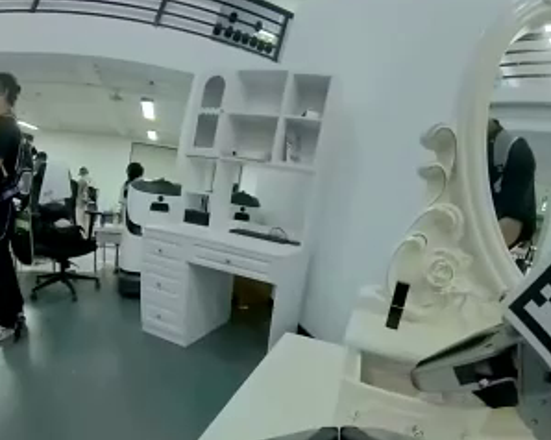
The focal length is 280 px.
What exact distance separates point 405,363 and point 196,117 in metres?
2.117

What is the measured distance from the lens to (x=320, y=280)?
188.2 cm

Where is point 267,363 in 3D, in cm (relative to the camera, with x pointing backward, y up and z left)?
(-39.5, -21.8, 1.9)

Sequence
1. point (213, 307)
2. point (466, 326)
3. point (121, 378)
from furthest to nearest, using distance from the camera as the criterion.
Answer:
1. point (213, 307)
2. point (121, 378)
3. point (466, 326)

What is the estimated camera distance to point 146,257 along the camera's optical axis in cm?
179.2

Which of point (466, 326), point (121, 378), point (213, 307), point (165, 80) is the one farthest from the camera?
point (165, 80)

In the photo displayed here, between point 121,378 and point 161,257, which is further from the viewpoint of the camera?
point 161,257

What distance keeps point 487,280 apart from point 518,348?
263 millimetres

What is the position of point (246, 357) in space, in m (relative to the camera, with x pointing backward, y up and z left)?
(-1.661, -0.866, 0.211)

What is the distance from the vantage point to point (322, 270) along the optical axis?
1.885 metres

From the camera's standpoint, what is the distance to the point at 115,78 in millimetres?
3333

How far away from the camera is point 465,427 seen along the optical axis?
0.196 meters

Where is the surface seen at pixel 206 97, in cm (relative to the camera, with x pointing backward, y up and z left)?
(-208.2, 89.7, 51.1)

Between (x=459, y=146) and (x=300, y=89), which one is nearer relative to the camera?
(x=459, y=146)

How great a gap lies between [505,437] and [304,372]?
318 mm

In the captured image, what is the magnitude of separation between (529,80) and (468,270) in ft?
11.641

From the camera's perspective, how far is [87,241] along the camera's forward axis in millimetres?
2519

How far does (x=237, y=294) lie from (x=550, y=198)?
10.496 ft

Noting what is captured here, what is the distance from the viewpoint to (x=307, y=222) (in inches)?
72.34

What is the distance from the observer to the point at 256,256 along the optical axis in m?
1.519

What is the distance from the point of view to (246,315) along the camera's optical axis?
233.5cm

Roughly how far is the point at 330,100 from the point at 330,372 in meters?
1.717

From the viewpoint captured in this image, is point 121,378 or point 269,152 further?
point 269,152
